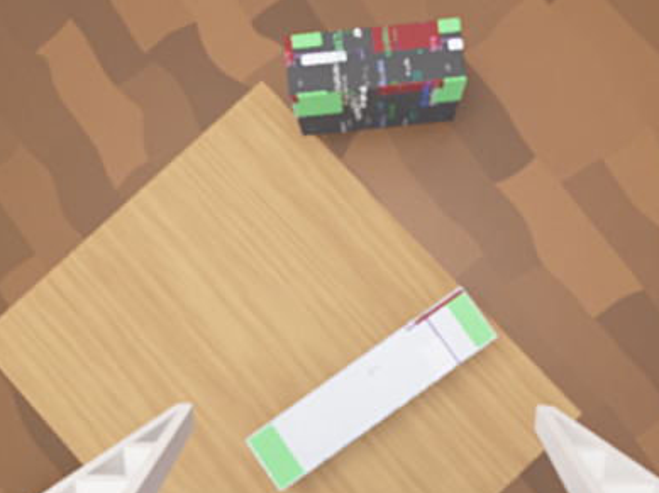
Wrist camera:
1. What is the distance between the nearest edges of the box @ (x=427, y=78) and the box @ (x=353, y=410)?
9.5 cm
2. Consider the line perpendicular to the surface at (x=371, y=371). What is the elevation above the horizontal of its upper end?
90°
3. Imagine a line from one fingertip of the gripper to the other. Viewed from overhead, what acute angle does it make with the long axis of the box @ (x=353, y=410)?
36°
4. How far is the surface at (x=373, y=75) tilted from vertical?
90°
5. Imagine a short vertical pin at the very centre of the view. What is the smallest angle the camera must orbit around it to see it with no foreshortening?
79°
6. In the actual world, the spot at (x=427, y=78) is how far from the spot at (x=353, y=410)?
16.1 cm
